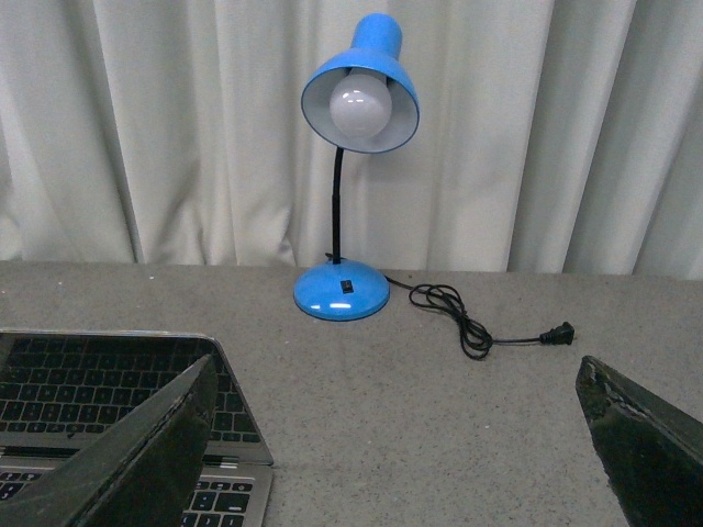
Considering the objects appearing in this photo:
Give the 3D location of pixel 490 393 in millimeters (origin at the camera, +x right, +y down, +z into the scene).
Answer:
(150, 135, 473)

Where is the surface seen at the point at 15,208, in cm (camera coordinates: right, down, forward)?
(-52.3, -9.5, 67.4)

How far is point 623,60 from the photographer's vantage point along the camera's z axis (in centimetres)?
57.1

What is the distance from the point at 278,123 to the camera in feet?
1.965

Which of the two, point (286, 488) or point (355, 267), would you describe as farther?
point (355, 267)

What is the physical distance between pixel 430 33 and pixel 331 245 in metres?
0.326

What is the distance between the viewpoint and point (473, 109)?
0.586 meters

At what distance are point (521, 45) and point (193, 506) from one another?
61.0cm

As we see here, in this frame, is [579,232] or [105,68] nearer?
[105,68]

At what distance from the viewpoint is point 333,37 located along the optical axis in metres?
0.549

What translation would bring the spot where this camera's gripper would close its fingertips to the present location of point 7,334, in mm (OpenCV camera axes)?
(-209, 16, 152)

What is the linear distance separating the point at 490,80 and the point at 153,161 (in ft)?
1.572

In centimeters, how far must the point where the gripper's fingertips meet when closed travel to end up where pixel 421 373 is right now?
41.8

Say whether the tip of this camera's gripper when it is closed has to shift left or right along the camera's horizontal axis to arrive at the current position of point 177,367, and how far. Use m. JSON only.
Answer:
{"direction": "left", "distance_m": 0.114}

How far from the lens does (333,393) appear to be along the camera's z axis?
1.563 ft

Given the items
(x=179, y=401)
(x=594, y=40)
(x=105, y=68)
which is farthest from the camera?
(x=105, y=68)

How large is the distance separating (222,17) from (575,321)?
592mm

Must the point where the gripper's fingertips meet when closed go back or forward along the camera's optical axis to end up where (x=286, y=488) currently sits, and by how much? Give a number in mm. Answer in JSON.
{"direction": "forward", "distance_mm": 282}

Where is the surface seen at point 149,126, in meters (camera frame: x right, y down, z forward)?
(-0.281, -0.198, 0.603)

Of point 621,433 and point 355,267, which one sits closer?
point 621,433

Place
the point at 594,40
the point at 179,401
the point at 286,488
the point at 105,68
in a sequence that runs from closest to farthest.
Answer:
the point at 179,401 → the point at 286,488 → the point at 594,40 → the point at 105,68

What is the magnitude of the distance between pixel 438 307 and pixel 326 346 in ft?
0.532

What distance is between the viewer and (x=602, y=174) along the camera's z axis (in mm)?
640

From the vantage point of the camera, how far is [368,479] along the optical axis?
15.29 inches

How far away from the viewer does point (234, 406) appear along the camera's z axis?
305 mm

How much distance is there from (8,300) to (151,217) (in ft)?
0.779

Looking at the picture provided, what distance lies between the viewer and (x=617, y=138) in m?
0.612
